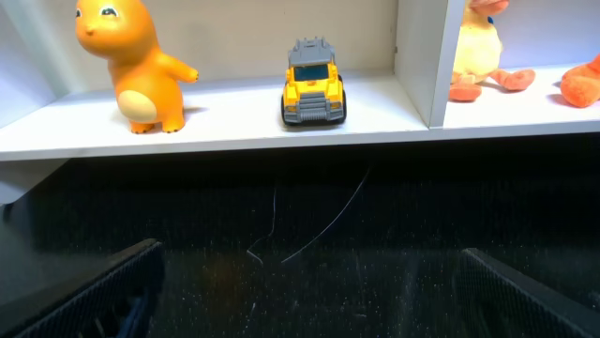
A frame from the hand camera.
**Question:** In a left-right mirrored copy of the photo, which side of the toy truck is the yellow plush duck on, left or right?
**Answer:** Left

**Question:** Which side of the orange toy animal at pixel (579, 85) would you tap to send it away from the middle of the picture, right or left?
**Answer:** Left

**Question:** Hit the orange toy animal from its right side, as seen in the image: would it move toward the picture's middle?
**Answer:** Yes

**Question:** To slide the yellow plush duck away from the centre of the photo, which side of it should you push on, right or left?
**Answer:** Left

